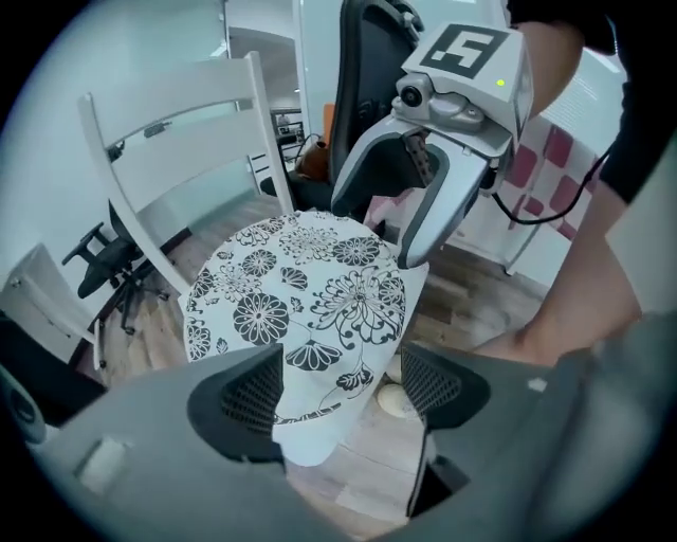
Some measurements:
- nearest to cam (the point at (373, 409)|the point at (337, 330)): the point at (337, 330)
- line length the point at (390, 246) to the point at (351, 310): 19 cm
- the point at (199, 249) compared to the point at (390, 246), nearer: the point at (390, 246)
